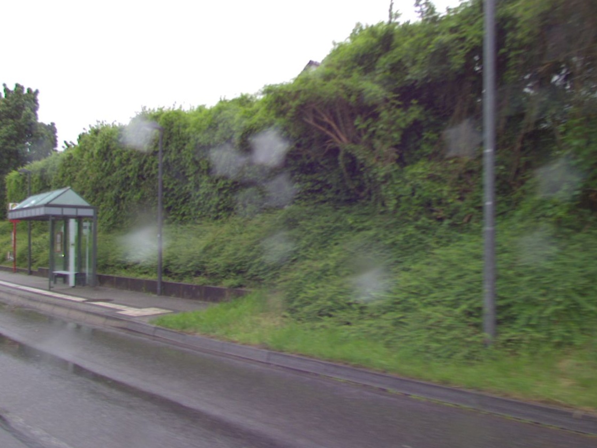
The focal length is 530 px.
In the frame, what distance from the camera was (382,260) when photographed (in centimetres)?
914

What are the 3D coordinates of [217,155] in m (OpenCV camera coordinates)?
(-2.43, -1.98, 15.83)

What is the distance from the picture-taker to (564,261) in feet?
22.1

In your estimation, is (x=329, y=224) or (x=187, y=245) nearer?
(x=329, y=224)

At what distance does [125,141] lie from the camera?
64.9 feet

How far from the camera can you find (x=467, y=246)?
7.88m

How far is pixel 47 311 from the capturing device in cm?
1313

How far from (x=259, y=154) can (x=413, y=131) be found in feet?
17.0

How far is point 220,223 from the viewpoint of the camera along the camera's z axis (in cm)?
1568

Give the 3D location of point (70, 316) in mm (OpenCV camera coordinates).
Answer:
(-5258, 2073, 12031)

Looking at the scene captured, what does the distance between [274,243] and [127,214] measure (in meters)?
10.2

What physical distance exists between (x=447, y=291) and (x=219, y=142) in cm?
1010

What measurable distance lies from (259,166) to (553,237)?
8.55 metres

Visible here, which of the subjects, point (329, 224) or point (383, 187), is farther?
point (329, 224)

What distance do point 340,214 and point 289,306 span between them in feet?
9.81

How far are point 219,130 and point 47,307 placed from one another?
263 inches

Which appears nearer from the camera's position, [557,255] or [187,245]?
[557,255]

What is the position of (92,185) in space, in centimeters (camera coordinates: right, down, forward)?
(-857, -157, 2188)

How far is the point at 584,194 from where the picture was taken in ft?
26.6

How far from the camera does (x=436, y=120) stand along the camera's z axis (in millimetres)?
10757

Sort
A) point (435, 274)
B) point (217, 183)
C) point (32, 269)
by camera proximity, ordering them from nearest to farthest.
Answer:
1. point (435, 274)
2. point (217, 183)
3. point (32, 269)

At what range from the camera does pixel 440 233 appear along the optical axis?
950cm

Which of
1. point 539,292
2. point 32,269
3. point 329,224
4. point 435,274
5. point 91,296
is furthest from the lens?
point 32,269
